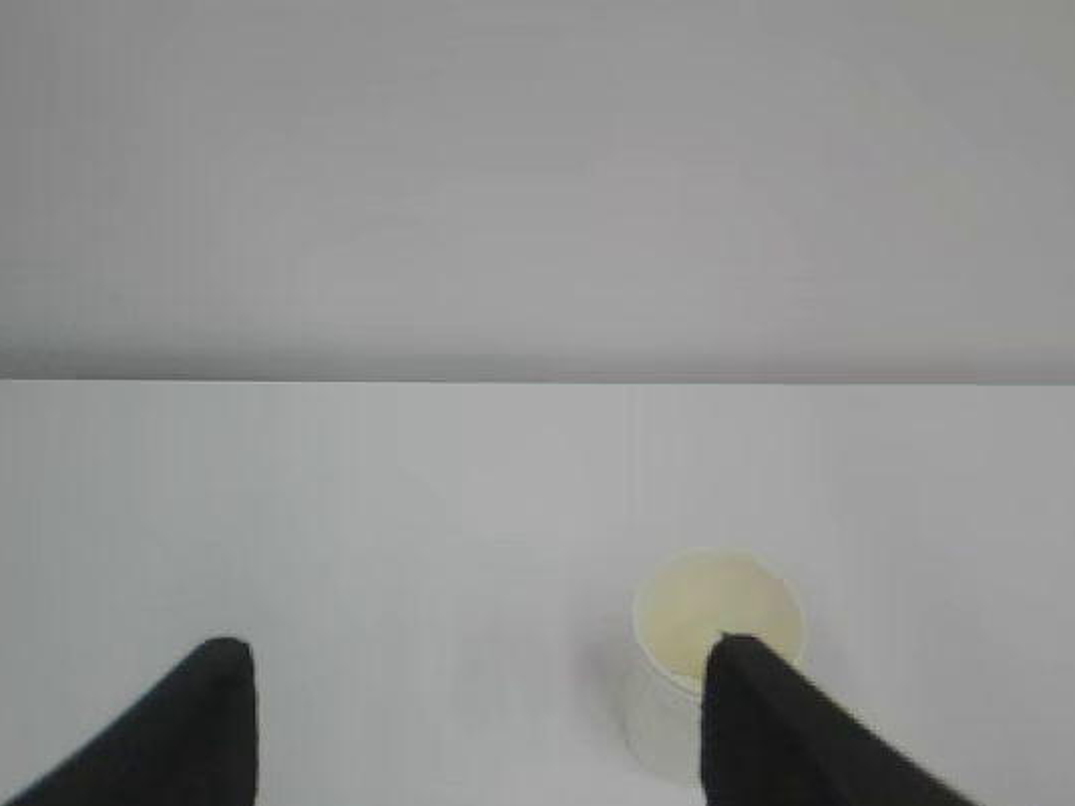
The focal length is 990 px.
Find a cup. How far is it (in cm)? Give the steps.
Position in the image: (710, 593)
Edges: (628, 734), (767, 567)
Apparent size = √((767 - 628)² + (734 - 567)²) = 217 px
True size ≈ 9.4 cm
Depth = focal length × true size / apparent size = 990 × 9.4 / 217 = 42.9 cm
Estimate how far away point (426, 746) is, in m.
0.443
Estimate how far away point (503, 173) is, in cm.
54.9
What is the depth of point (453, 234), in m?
0.581
